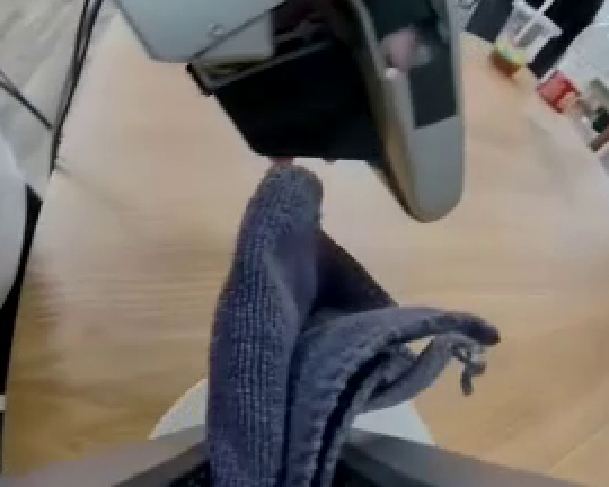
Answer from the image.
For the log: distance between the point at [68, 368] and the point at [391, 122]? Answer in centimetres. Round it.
18 cm
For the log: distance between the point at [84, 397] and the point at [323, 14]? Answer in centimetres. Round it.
19 cm
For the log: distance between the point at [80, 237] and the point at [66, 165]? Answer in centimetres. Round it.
6 cm
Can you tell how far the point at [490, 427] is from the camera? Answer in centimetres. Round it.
19 cm
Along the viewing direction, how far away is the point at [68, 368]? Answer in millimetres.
132 mm
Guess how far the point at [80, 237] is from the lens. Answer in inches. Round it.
7 in
